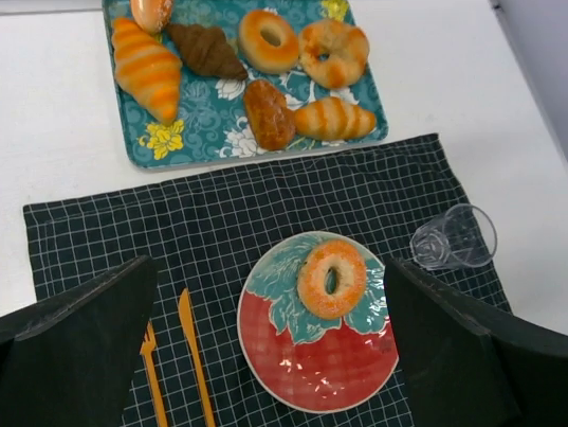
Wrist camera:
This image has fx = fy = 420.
The point at (x=449, y=4) sits 76.6 centimeters from the camera.
The estimated depth of the point at (x=561, y=58) from the camera is 75.0 centimeters.
Relative to the camera, the point at (x=148, y=207) sits at a depth of 50.6 centimeters.
